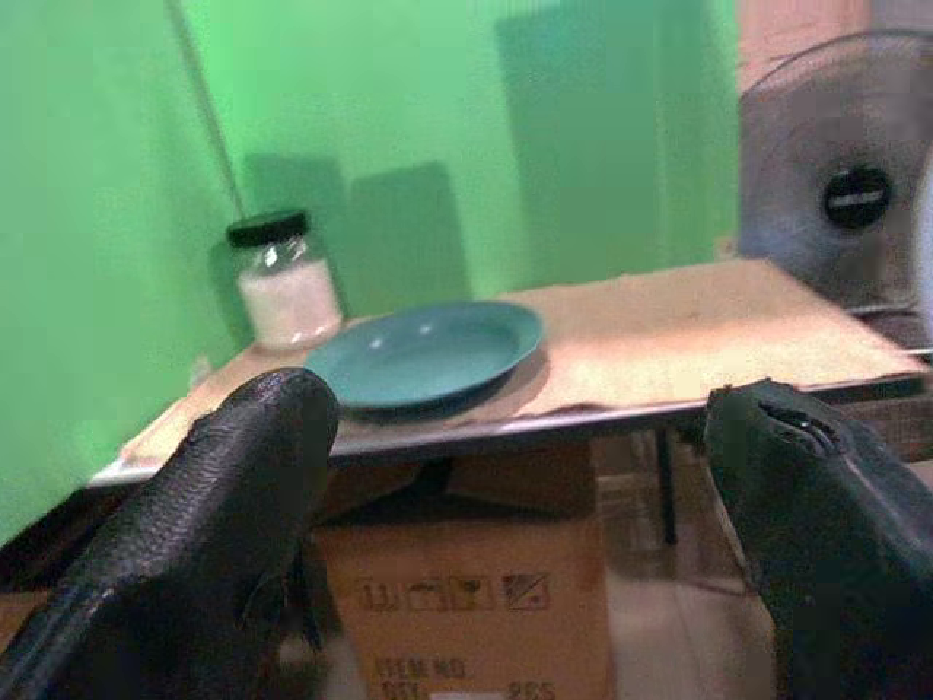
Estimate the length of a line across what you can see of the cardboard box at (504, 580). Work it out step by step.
Physical span: about 31.9 cm
Endpoints: (333, 598), (603, 571)
Span in pixels = sqrt((603 - 333)^2 + (598 - 571)^2) = 271 px
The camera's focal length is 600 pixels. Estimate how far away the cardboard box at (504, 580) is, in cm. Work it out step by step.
Distance = focal length * physical span / span in pixels = 600 * 31.9 / 271 = 70.6 cm
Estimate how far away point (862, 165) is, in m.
0.875
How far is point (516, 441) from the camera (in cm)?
44.8
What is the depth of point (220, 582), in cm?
6.4
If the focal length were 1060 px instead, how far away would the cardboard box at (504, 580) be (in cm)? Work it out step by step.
Distance = focal length * physical span / span in pixels = 1060 * 31.9 / 271 = 124.8 cm
